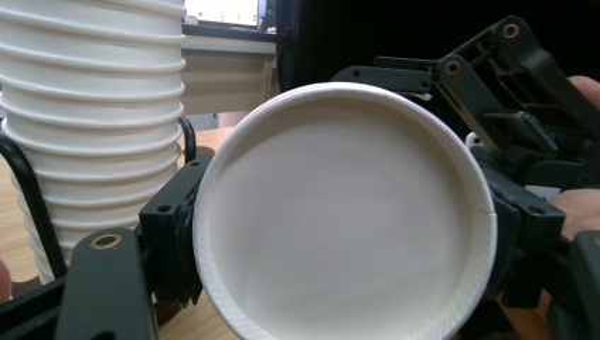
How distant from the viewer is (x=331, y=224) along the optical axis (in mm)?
79

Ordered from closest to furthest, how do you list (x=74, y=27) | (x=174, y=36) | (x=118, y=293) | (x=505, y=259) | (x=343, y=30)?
1. (x=118, y=293)
2. (x=505, y=259)
3. (x=74, y=27)
4. (x=174, y=36)
5. (x=343, y=30)

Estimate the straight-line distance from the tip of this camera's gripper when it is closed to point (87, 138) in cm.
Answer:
11.6

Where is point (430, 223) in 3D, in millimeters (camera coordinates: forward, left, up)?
(79, -34, -14)

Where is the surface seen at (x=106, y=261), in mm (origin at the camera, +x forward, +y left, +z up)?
(62, 39, -19)

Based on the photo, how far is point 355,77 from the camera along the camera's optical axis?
0.123 metres

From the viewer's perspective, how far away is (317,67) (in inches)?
59.59

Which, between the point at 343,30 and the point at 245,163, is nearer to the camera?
the point at 245,163

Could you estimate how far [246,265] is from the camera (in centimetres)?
7.9

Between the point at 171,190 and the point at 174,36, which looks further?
the point at 174,36

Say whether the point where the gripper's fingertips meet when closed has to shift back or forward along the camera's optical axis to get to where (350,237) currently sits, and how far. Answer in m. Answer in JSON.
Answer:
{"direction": "back", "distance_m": 0.032}

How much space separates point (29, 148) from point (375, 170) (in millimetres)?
161

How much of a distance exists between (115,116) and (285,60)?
160.7 cm

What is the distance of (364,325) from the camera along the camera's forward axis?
0.078m

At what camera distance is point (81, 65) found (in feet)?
0.427

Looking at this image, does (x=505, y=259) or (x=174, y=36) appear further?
(x=174, y=36)

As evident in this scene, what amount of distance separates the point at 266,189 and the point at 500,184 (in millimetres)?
66

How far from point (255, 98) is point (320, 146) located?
198.3 cm

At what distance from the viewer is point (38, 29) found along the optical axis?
124 mm

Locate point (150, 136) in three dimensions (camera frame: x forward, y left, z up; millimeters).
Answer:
(162, 79, 18)

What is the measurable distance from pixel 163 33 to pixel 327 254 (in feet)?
0.446

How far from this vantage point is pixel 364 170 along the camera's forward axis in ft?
0.260

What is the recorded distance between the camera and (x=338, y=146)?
79 mm

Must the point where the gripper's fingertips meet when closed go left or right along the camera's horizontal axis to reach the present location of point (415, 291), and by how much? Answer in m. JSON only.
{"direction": "right", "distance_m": 0.020}

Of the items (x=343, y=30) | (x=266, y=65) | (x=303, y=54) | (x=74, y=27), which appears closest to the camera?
(x=74, y=27)

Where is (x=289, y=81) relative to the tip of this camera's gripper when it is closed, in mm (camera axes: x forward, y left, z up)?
(1523, 66, 474)

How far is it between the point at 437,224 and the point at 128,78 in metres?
0.144
